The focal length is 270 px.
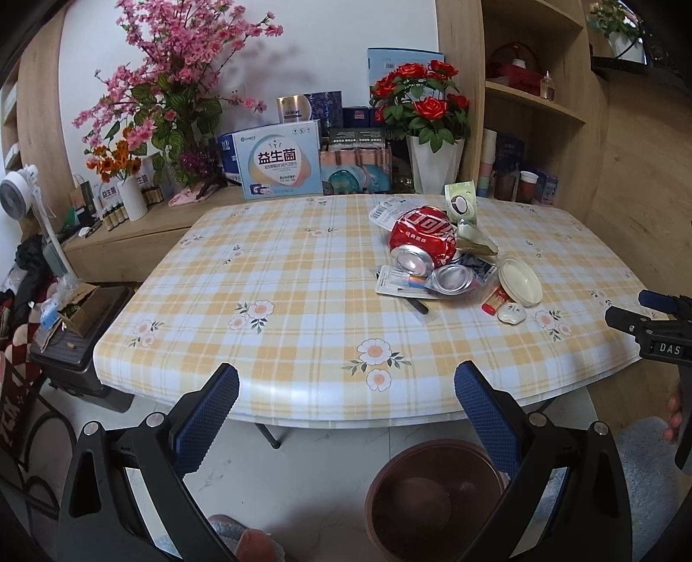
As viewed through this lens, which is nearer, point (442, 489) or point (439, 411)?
point (439, 411)

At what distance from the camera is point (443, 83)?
506 millimetres

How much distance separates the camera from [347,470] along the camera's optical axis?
1.924 feet

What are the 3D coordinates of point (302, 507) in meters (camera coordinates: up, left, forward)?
(-0.564, 0.105, 0.503)

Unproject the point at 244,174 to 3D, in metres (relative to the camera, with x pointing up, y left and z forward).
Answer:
(0.366, 0.325, 0.769)

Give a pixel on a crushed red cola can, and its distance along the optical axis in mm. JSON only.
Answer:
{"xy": [424, 237], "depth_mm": 368}

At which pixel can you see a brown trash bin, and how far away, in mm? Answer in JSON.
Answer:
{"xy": [433, 497], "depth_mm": 483}

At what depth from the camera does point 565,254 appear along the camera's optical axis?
1.479 feet

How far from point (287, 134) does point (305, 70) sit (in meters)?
0.379

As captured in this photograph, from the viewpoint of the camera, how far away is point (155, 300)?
0.393m

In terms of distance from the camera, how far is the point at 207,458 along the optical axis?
59.1 centimetres

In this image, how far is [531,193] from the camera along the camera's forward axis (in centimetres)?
68.6

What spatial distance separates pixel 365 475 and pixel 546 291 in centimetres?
60.8

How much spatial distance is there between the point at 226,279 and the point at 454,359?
0.373 metres

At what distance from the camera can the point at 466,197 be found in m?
0.396

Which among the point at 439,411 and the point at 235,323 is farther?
the point at 235,323

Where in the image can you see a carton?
(74,328)

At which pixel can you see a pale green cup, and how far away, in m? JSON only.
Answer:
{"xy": [461, 203], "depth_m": 0.403}

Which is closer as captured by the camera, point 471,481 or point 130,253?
point 471,481

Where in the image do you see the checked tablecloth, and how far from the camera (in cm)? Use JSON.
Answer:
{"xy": [281, 268], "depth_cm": 44.5}

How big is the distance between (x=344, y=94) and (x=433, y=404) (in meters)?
1.028

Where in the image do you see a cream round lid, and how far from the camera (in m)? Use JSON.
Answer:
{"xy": [519, 281], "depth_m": 0.375}

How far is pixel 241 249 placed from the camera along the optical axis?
0.504m
